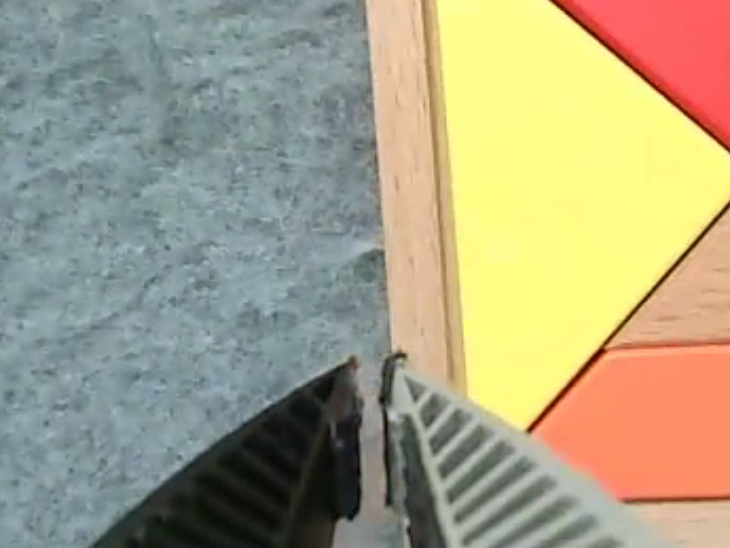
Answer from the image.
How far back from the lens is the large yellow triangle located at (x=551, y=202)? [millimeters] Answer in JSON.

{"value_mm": 155}

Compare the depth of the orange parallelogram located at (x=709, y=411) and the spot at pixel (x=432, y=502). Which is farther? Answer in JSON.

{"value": "orange parallelogram located at (x=709, y=411)"}

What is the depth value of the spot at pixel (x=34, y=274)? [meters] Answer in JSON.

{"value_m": 0.177}

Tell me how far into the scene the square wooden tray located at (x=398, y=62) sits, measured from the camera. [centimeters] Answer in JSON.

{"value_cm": 16.0}

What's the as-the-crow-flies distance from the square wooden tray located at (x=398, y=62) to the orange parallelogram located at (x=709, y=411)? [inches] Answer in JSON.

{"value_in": 3.0}

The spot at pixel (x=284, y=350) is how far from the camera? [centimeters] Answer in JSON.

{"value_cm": 17.2}

